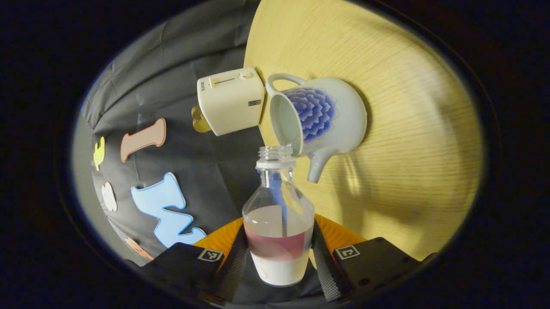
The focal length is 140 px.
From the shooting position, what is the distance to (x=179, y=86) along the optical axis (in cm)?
52.2

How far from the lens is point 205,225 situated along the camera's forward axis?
426 millimetres

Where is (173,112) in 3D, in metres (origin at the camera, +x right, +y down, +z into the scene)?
(-0.480, -0.238, 0.489)

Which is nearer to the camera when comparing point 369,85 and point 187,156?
point 369,85

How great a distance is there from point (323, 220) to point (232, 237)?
0.081 m

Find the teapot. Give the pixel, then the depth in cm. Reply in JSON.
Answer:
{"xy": [320, 118], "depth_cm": 8.1}

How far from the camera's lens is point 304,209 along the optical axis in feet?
0.307

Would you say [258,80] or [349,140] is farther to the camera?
[258,80]

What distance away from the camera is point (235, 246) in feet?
0.248

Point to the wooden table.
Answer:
[408,128]

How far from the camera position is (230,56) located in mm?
573

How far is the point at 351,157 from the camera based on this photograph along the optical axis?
0.139 m

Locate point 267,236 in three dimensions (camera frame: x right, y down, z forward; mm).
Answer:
(-6, 65, 82)

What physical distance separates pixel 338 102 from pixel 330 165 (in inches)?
4.92

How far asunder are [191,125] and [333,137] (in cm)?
58.6

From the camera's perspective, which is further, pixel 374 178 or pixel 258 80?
pixel 258 80

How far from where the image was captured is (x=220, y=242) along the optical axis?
7.6 centimetres

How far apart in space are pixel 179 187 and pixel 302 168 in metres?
0.467

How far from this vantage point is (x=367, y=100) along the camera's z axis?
0.290ft

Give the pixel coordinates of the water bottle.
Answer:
(279, 240)
